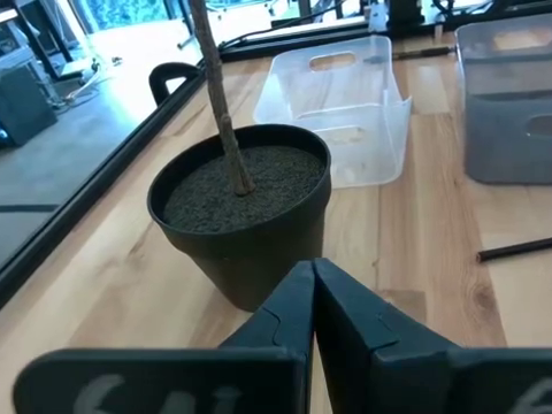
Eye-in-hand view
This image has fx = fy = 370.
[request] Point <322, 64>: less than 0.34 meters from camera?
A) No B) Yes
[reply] A) No
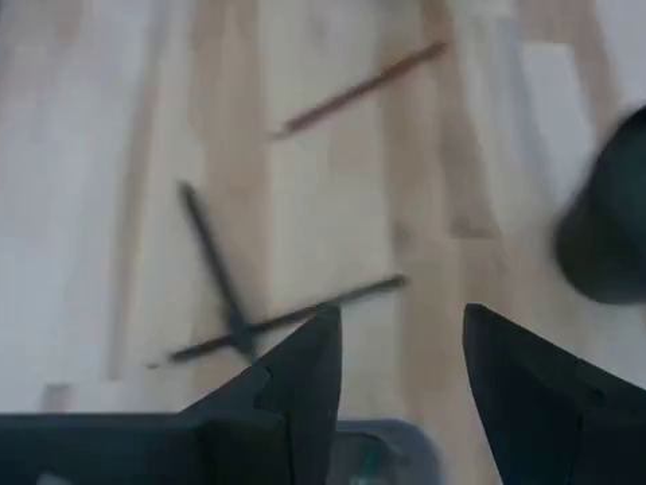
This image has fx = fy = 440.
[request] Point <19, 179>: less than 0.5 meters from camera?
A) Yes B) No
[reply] A) Yes
